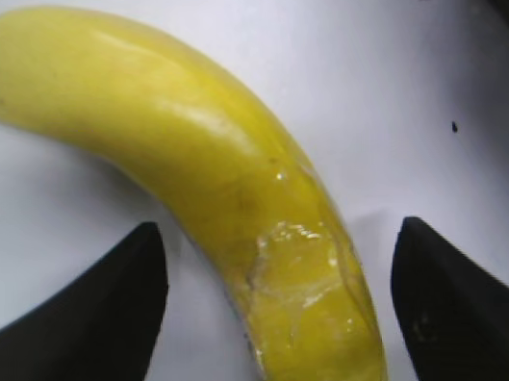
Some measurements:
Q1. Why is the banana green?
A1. It isn't green; it's yellow.

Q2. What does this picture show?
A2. A shiny yellow banana lies on a pale surface, with dark gripper fingers at the lower left and lower right.

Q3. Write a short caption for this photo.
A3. A curved yellow banana between a gripper's dark fingers.

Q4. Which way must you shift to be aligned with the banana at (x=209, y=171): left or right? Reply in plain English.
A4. Left.

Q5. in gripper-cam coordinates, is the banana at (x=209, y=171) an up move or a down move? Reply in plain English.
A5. Looks like up.

